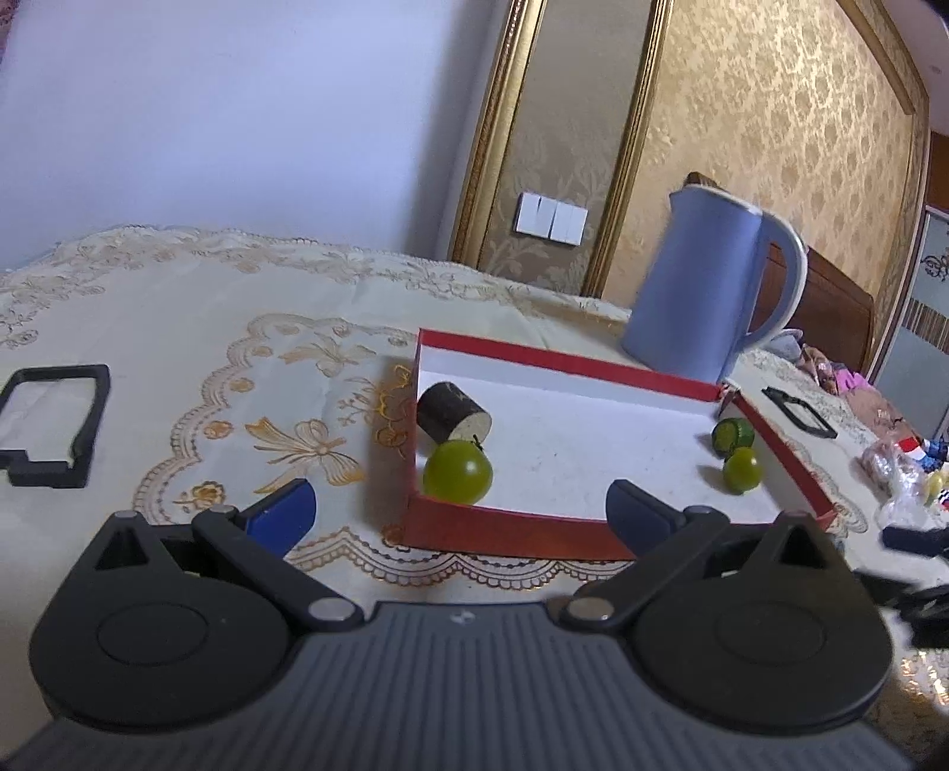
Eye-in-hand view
If the camera faces along -z, as in OpenGL, which would have the smaller z coordinate, the blue kettle or the dark cut cylinder at (452, 413)? the blue kettle
Measuring horizontal pixel position from the image's left edge, is the blue kettle farther from that edge than the green round fruit at (457, 472)? yes
Moving your eyes downward from the top of the picture, which do you hit first: the dark cut cylinder at (452, 413) or the blue kettle? the blue kettle
If this photo were printed on thin paper and held up to a light, would the blue kettle look to the left or right of the dark cut cylinder at (452, 413) when seen from the front? right
Suppose one were moved onto the camera's line of sight to the other, both keeping their distances. Which of the green round fruit at (457, 472) or the blue kettle would be blocked? the blue kettle
